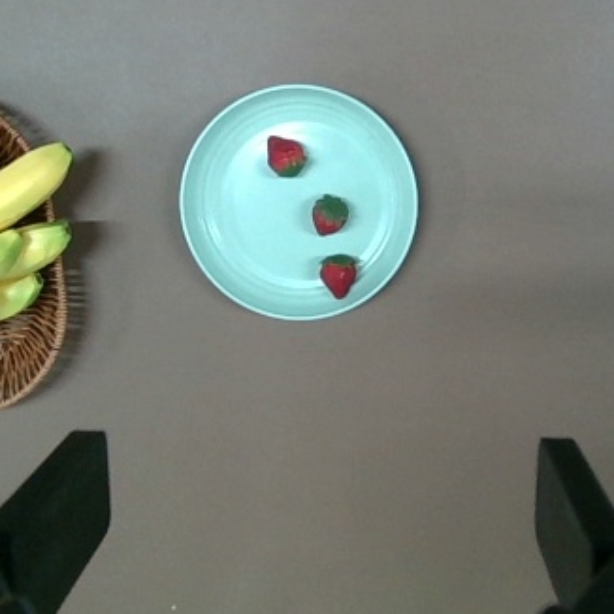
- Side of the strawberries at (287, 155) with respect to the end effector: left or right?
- Left
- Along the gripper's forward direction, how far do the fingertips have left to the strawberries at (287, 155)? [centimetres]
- 44.1 centimetres
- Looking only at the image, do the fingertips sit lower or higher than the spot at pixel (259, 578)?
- Higher
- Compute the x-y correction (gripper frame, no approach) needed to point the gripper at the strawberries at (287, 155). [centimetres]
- Left by 5.8 centimetres, up by 6.4 centimetres
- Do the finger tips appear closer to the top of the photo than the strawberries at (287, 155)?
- No
